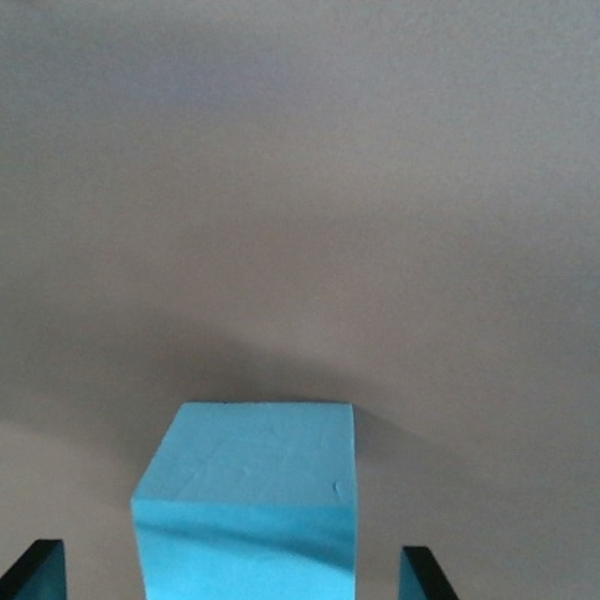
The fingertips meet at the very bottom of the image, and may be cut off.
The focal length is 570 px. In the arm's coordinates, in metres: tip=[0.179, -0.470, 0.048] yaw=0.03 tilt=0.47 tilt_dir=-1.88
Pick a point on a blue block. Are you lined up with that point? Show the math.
Blue block: pixel (242, 505)
Where the gripper would land: (233, 573)
Gap right in the picture ≈ 0.004 m
Gap up in the picture ≈ 0.028 m
Picture right, in the arm's axes = (cos(yaw), sin(yaw)) = (cos(0.03), sin(0.03)) = (1.000, 0.030)
Picture up, in the arm's axes = (-sin(yaw), cos(yaw)) = (-0.030, 1.000)
Move = gap right · picture right + gap up · picture up = 0.004 · (1.000, 0.030) + 0.028 · (-0.030, 1.000) = (0.003, 0.028) m
New position = tip + move = (0.179, -0.470) + (0.003, 0.028) = (0.182, -0.442) m
Length of the move = √(0.003² + 0.028²) = 0.028 m
Lined up (within 0.02 m)? 0.028 ≥ 0.02, so no
